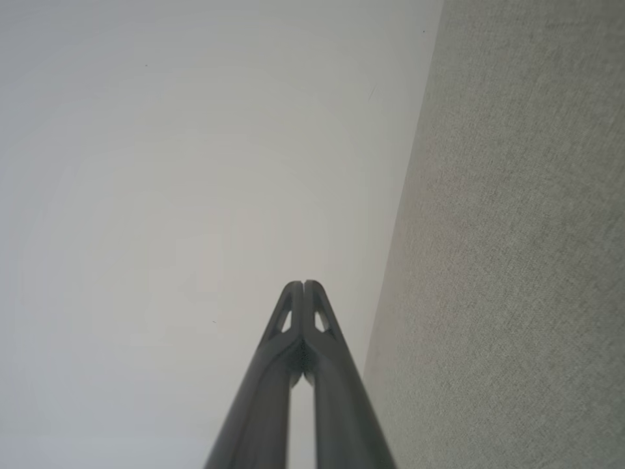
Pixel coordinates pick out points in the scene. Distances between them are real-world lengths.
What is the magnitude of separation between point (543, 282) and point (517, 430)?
0.307ft

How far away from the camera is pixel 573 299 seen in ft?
0.513

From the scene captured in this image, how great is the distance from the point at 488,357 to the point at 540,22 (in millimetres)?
205

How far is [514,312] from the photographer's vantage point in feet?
0.646

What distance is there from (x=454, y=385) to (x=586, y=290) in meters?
0.149

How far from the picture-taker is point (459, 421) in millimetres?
253

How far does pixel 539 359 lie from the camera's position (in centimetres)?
17.7

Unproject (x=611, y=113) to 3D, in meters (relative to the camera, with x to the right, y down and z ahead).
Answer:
(0.126, -0.051, 0.135)

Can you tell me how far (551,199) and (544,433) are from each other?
0.125 m

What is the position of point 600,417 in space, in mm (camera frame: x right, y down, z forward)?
(128, 81, 141)

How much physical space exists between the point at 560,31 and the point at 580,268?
0.389ft

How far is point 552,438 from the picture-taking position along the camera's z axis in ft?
0.549

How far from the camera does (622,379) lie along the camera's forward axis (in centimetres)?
13.2

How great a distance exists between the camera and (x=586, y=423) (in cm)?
14.8

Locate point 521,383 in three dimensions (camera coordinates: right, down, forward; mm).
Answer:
(123, 88, 190)

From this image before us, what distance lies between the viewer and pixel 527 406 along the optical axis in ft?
0.609

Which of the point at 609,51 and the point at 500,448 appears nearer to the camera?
the point at 609,51

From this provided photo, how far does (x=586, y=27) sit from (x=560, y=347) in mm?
154

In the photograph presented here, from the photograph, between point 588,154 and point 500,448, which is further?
point 500,448

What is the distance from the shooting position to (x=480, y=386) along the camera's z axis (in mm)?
229
